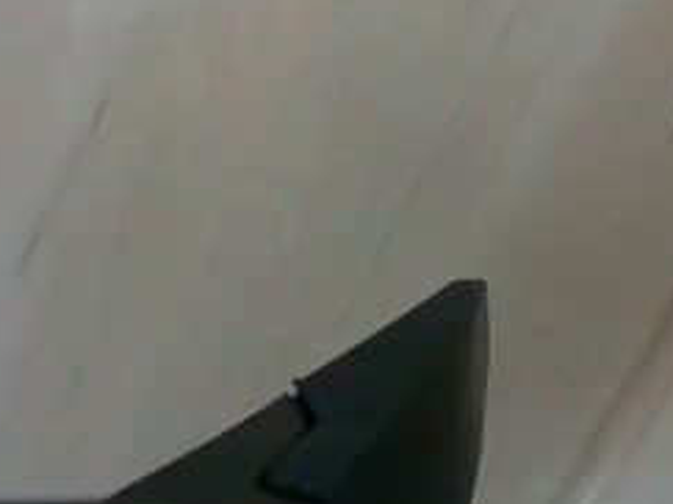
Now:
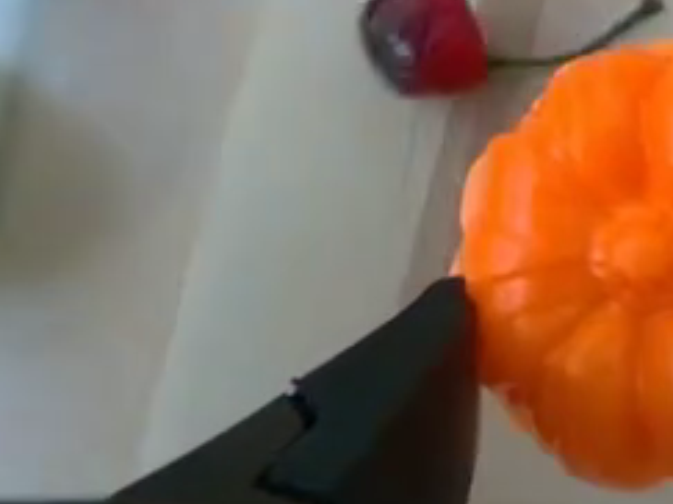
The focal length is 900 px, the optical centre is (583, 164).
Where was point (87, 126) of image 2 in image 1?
out of view
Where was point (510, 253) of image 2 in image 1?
out of view
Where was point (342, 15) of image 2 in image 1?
out of view
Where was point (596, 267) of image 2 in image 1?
out of view
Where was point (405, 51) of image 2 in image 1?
out of view
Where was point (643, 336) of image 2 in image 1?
out of view
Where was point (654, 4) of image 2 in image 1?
out of view
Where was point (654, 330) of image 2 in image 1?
out of view
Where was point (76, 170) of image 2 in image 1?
out of view
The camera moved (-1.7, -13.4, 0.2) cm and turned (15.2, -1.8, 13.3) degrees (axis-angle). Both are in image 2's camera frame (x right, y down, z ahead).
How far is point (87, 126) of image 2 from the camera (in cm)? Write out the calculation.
Same point in image 1: out of view, so can't triangulate
Depth by eye ≈ 18.1 cm
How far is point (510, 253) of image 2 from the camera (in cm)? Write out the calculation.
Same point in image 1: out of view, so can't triangulate
Depth by eye ≈ 10.0 cm
